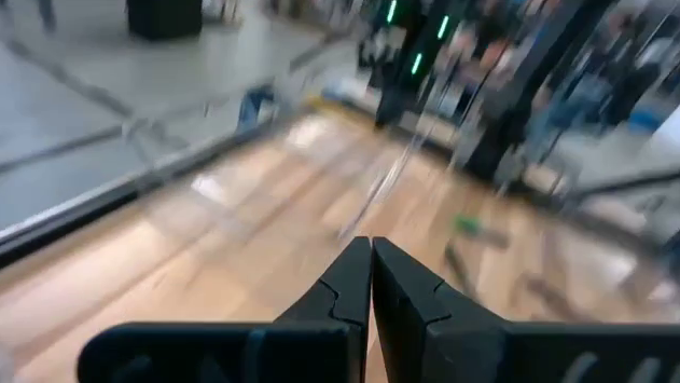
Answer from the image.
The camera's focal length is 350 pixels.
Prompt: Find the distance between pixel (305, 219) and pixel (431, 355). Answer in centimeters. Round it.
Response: 42

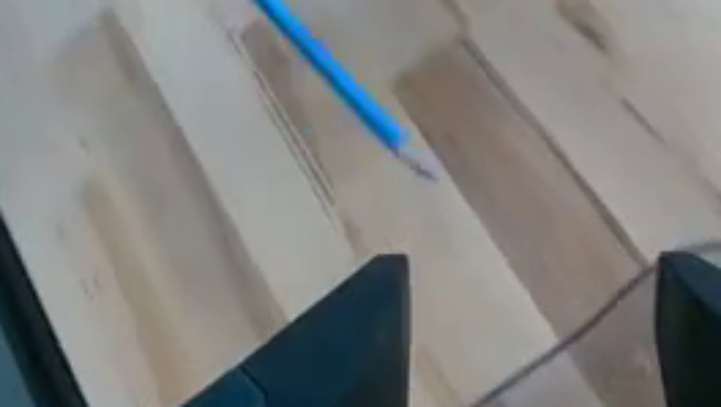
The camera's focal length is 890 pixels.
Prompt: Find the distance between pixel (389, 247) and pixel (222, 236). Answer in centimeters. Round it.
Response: 7

